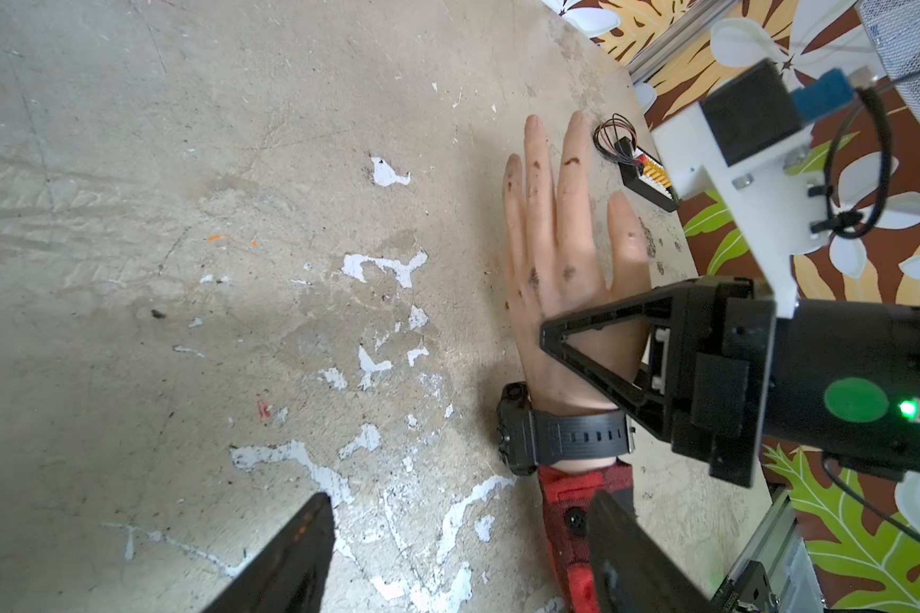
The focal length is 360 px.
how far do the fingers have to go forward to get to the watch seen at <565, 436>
8.5 centimetres
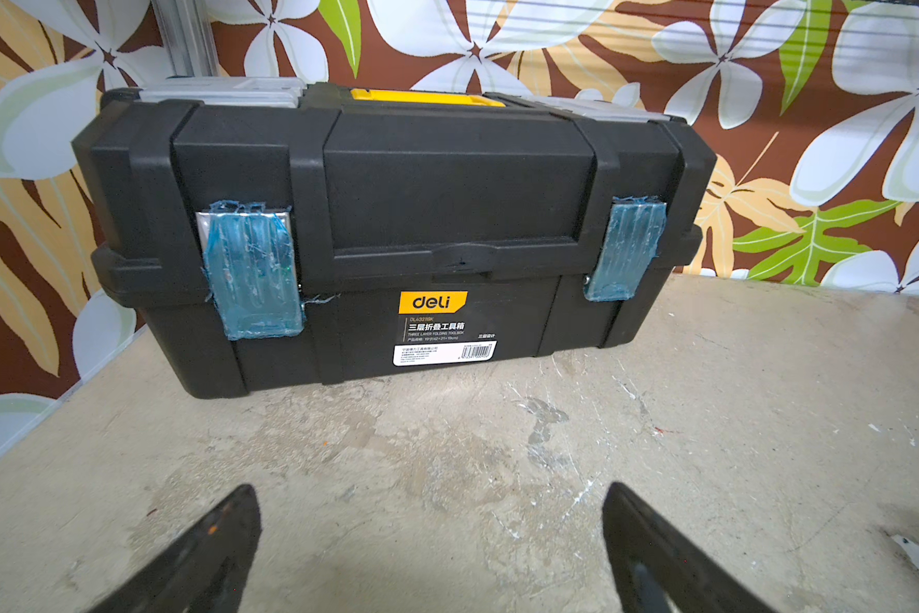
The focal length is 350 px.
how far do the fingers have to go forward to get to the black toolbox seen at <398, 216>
14.7 centimetres
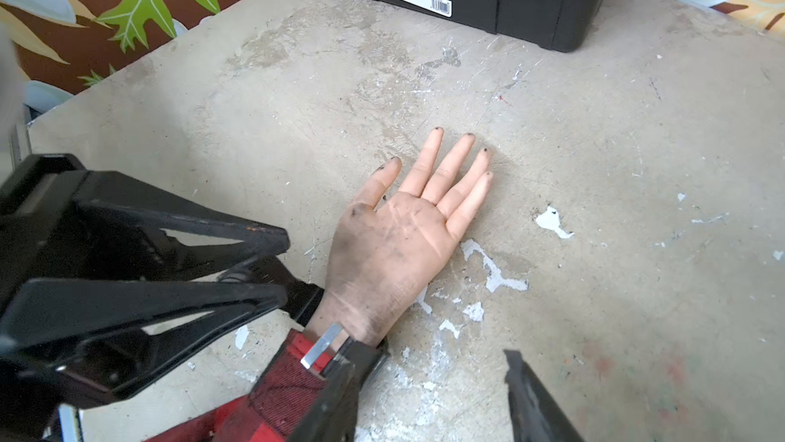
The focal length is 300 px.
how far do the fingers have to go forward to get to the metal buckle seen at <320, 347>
6.3 centimetres
